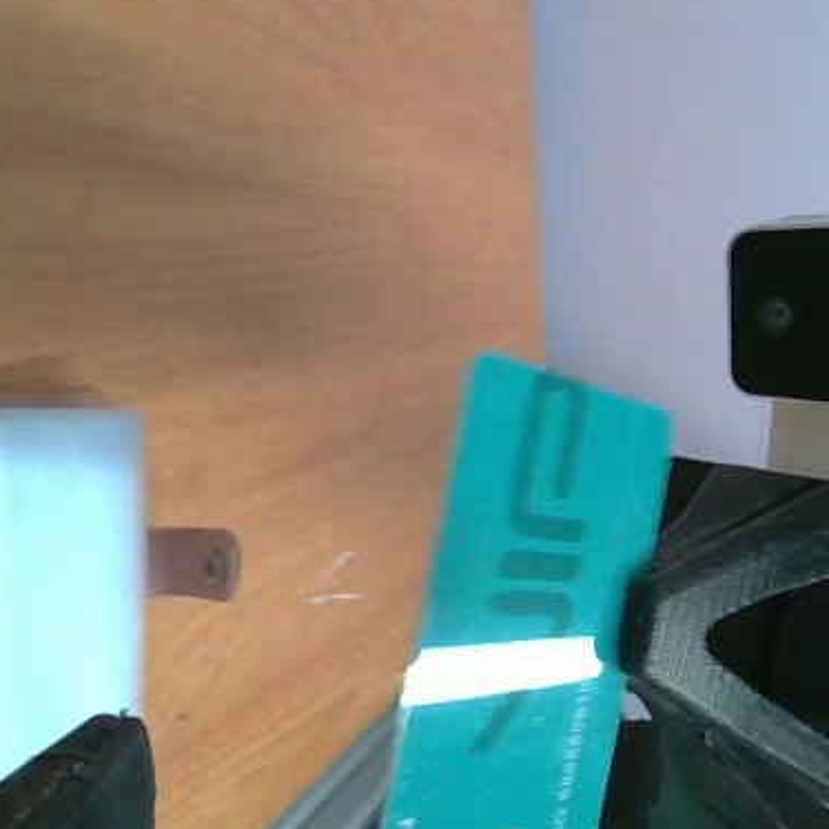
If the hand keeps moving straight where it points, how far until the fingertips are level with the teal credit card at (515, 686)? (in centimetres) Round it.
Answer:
The teal credit card at (515, 686): 3 cm.
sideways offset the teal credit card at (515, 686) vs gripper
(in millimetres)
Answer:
Probably 16 mm to the right.
